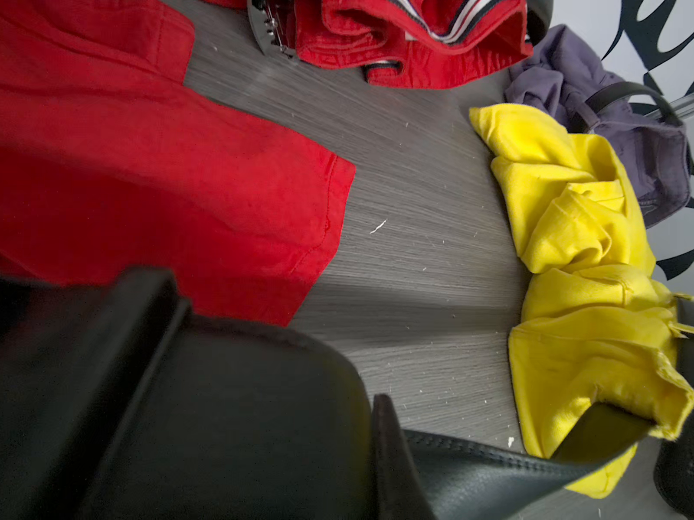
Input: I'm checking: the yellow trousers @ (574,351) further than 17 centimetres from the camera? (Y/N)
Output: Y
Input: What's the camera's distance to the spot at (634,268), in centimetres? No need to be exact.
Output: 31 centimetres
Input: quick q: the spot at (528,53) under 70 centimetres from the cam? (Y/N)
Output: Y
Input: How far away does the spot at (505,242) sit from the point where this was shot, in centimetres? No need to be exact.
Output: 36 centimetres
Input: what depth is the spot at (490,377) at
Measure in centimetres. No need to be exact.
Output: 29 centimetres
